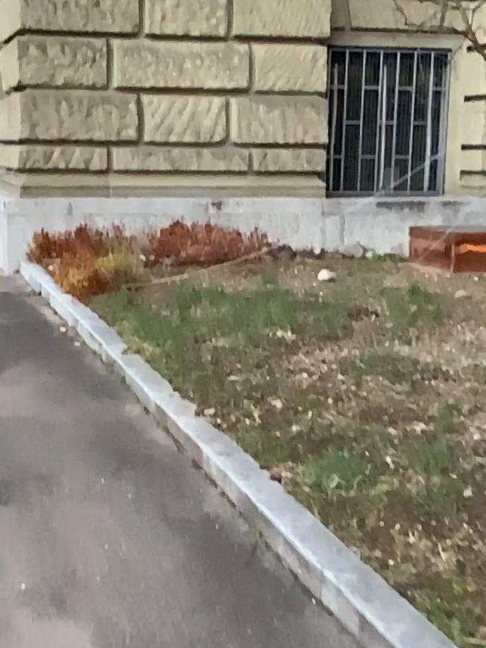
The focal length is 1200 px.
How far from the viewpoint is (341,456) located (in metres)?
4.73

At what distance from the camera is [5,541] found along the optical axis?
409cm

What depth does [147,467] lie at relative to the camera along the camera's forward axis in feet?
16.2

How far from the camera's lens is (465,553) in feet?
12.5
